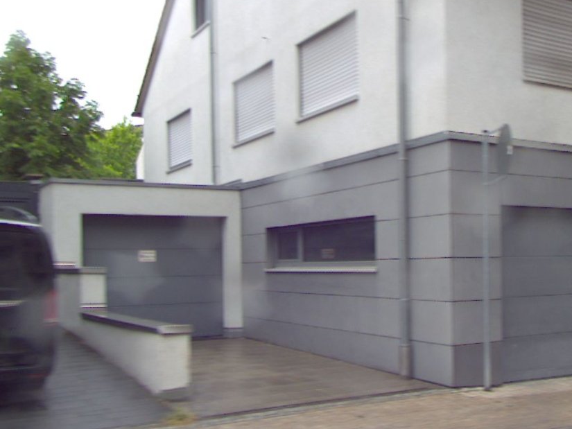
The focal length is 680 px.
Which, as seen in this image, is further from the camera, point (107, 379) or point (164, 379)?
point (107, 379)

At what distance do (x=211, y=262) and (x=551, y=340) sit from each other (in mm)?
6696

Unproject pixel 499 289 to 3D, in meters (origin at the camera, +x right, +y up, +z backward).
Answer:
(2.74, -0.92, -8.61)

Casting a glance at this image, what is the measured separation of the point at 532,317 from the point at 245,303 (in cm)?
589

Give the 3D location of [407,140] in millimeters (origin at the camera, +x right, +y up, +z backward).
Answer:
(1553, 903, -8727)

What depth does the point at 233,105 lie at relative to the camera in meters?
14.0

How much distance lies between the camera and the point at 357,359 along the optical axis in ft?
31.4

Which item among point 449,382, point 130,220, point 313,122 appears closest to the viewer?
point 449,382

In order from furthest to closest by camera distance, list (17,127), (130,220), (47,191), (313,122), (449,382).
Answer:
(17,127), (130,220), (47,191), (313,122), (449,382)

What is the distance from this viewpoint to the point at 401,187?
341 inches

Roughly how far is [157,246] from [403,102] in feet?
19.6

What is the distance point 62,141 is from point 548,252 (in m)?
13.6

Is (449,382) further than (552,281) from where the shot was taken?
No

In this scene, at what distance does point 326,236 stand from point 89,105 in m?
8.63

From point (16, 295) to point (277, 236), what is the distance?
620 centimetres

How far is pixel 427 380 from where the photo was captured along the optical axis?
8154mm

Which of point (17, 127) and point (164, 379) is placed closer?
point (164, 379)

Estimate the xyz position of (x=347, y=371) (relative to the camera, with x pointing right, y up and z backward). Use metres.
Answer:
(0.83, -2.03, -9.08)

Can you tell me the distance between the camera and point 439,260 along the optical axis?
8136 millimetres

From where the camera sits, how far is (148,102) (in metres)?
18.6

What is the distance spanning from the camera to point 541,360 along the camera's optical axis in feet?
29.1

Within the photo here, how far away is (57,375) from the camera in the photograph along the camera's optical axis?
7009 millimetres

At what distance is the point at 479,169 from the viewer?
8079mm
